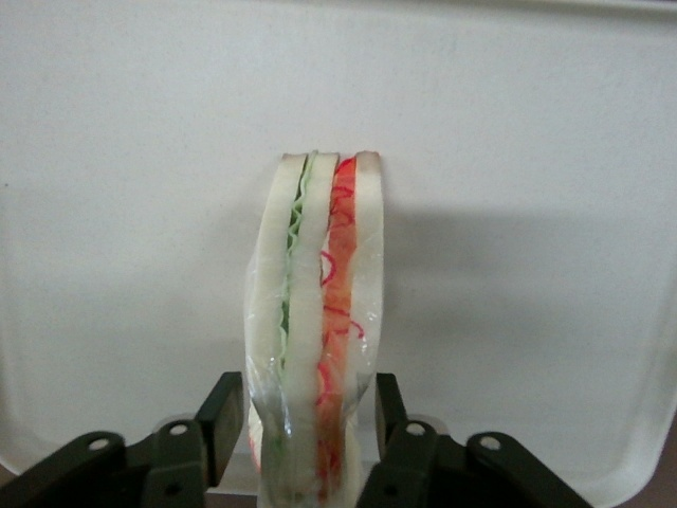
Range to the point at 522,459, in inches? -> 3.9
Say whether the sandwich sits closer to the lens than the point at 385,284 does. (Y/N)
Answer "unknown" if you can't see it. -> Y
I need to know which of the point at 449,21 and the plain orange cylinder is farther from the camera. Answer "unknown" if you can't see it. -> unknown
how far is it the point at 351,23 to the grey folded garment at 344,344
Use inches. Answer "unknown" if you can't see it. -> unknown
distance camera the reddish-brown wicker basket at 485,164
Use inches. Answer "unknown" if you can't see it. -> unknown
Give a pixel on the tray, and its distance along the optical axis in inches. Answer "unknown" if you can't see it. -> 529,159, 7.7 inches
